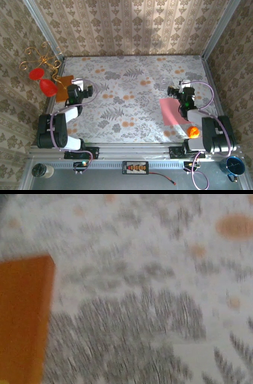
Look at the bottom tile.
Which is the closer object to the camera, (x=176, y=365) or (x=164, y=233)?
(x=176, y=365)

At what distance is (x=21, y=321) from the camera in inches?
9.70

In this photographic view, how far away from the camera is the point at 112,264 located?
0.930 feet

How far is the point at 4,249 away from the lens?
32.8cm

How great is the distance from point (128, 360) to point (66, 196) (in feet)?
0.800

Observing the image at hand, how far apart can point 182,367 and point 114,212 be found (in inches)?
7.87

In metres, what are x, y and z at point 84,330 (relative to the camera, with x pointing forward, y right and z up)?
(0.243, -0.034, -0.034)

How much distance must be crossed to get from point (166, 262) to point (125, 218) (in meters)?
0.085

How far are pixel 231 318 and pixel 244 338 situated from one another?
2.0cm

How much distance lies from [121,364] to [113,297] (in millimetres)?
64

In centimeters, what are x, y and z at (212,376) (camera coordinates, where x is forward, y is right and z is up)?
(19.8, 6.0, -6.1)

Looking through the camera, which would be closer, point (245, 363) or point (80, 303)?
point (245, 363)

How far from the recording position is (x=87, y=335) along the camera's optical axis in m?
0.239

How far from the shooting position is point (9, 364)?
0.223m

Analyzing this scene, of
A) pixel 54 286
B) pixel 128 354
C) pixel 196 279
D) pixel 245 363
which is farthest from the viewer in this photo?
pixel 54 286

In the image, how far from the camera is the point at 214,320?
0.738ft

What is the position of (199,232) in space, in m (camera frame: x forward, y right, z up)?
(0.290, 0.075, 0.058)

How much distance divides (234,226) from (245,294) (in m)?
0.085

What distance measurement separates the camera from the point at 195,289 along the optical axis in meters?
0.246

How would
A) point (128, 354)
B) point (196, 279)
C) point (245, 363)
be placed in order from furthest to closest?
point (196, 279), point (128, 354), point (245, 363)

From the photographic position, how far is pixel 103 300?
25.8 cm

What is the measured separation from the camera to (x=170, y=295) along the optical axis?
0.248 meters

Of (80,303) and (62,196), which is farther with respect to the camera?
(62,196)
